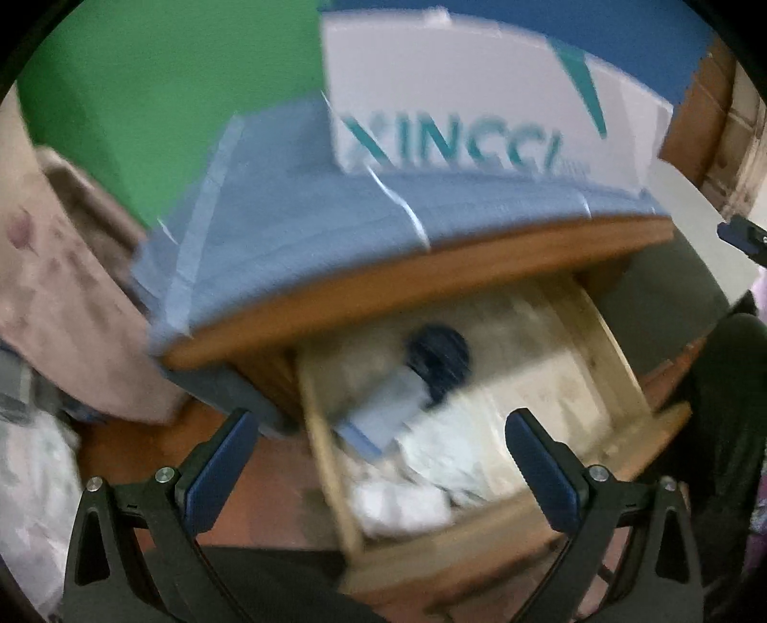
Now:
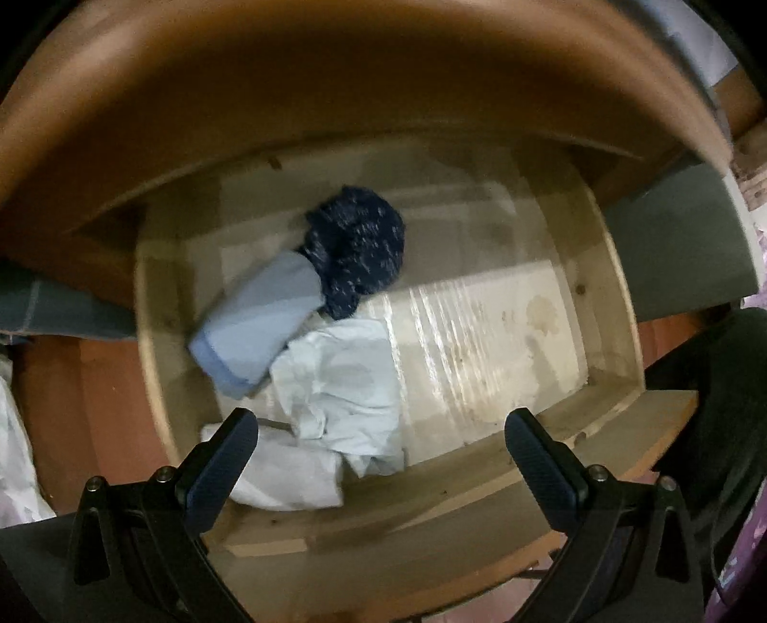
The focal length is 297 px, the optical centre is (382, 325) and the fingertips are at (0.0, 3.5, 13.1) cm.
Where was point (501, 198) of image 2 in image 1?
[527, 311]
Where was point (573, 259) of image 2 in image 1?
[584, 345]
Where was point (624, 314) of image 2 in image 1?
[625, 372]
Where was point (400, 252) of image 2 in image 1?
[467, 360]
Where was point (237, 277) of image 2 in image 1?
[361, 386]
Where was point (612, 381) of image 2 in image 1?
[627, 419]
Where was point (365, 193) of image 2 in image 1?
[442, 327]
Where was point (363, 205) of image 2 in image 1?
[443, 335]
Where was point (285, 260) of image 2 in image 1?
[400, 374]
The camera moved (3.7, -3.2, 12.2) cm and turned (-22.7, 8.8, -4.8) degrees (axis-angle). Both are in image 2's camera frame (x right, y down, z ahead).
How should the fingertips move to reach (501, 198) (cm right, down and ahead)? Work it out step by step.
In image 1: (527, 311)
Lens distortion: too large to triangulate
Depth by eye ≈ 26.6 cm
Right of the camera ≈ 12.2 cm
Down from the camera ≈ -13.0 cm
Offset = (right, down, depth) - fingertips = (12.2, -13.0, 26.6) - (0.0, 3.5, 13.1) = (12.2, -16.5, 13.5) cm
Would the fingertips close on that exact spot? no
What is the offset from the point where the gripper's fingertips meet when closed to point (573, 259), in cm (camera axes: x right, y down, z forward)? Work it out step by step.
In image 1: (584, 345)
Lens distortion: too large to triangulate
Depth by eye ≈ 25.0 cm
Right of the camera ≈ 19.4 cm
Down from the camera ≈ -6.7 cm
Offset = (right, down, depth) - fingertips = (19.4, -6.7, 25.0) - (0.0, 3.5, 13.1) = (19.4, -10.2, 11.9) cm
Would the fingertips close on that exact spot? no
